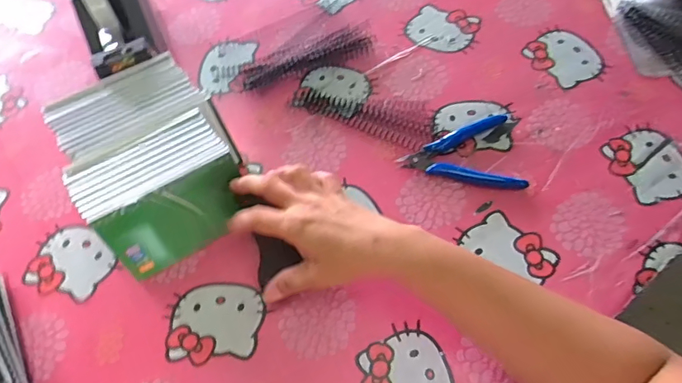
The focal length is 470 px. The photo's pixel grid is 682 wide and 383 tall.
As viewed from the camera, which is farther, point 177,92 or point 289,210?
point 177,92

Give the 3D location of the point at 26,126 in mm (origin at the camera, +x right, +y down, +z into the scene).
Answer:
(-362, -74, 541)

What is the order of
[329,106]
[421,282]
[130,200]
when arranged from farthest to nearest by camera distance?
[329,106]
[130,200]
[421,282]

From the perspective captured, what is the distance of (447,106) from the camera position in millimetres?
516

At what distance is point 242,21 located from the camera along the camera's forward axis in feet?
1.960

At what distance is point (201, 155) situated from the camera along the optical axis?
16.57 inches

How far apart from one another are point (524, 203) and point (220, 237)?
29.2cm

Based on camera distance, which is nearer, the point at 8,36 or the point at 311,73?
the point at 311,73

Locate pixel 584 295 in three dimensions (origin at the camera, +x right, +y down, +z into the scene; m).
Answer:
(0.214, 0.092, 0.414)

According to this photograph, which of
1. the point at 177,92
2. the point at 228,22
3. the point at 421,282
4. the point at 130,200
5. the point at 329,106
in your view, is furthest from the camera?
the point at 228,22

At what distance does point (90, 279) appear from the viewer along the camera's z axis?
1.464 feet

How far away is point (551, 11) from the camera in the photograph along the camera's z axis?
1.856 feet

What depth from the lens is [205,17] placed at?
607 millimetres

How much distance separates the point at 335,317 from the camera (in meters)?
0.415

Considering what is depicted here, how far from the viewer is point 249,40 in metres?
0.579

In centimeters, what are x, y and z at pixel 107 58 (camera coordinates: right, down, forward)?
(-22.6, -12.9, 45.6)

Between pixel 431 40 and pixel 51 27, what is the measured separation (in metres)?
0.488

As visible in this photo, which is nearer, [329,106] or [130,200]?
[130,200]

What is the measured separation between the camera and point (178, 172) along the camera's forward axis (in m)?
0.414

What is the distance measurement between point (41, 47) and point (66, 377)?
0.417 metres

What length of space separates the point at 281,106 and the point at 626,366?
395mm

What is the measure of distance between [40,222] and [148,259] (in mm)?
141

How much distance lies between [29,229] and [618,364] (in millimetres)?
530
